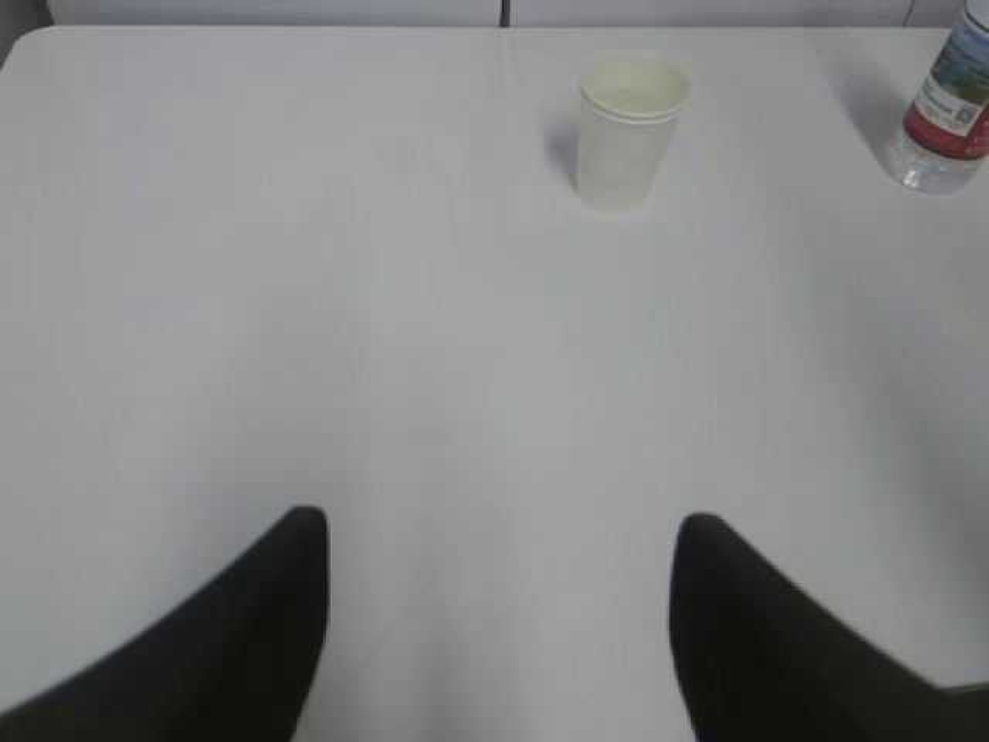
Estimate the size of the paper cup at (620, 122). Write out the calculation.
Real size ≈ 10.2 cm
Edge pixels: (587, 201), (650, 53)
Apparent size = √((650 - 587)² + (201 - 53)²) = 161 px
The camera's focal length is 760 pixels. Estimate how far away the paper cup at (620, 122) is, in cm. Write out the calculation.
Depth = focal length × real size / apparent size = 760 × 10.2 / 161 = 48.1 cm
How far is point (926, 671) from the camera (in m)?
0.34
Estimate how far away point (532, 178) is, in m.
0.55
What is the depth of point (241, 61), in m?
0.62
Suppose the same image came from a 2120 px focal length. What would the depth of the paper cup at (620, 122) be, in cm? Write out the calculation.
Depth = focal length × real size / apparent size = 2120 × 10.2 / 161 = 134.3 cm
